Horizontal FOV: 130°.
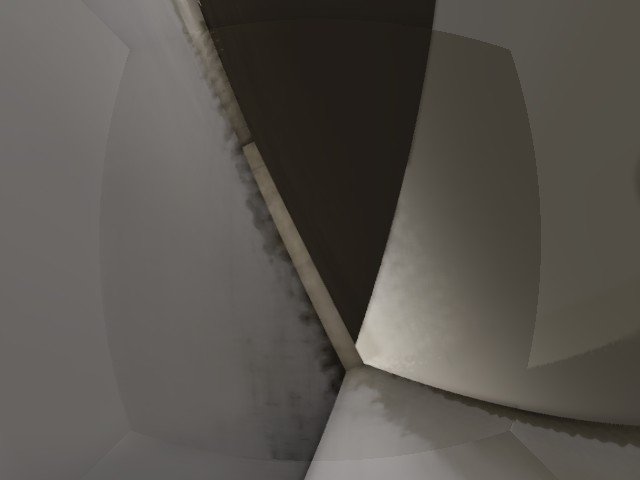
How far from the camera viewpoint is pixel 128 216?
8.9cm

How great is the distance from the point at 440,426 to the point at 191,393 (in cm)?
11.2

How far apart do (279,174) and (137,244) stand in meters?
0.754

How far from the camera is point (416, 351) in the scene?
197mm

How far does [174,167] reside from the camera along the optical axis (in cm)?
17.1

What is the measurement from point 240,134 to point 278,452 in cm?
204.9

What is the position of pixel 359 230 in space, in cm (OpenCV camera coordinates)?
(2.9, -0.7, 20.5)

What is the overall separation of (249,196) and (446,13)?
2.278ft

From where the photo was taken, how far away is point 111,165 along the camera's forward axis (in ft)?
0.283

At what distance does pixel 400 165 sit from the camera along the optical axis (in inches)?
3.86

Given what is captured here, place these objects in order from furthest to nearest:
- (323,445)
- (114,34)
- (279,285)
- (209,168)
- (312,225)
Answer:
(312,225), (279,285), (209,168), (323,445), (114,34)

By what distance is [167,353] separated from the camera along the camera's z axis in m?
0.076

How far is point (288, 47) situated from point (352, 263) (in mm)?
220

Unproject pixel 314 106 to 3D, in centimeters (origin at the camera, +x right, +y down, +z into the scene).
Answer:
(-0.3, -8.3, 16.2)

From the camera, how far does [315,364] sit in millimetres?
400

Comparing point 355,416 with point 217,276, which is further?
point 355,416

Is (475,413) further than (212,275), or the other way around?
(212,275)

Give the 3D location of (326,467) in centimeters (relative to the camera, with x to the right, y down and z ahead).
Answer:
(0.4, 12.6, 12.0)

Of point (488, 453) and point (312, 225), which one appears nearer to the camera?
point (488, 453)

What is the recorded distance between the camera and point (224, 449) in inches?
2.87

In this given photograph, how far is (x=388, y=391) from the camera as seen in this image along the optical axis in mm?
269

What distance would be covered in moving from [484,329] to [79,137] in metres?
0.158

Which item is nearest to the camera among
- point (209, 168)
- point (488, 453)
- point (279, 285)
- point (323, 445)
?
point (488, 453)
